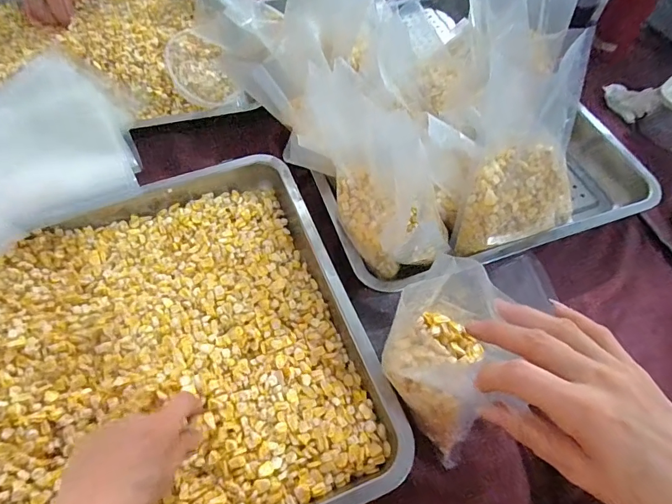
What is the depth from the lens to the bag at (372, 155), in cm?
42.7
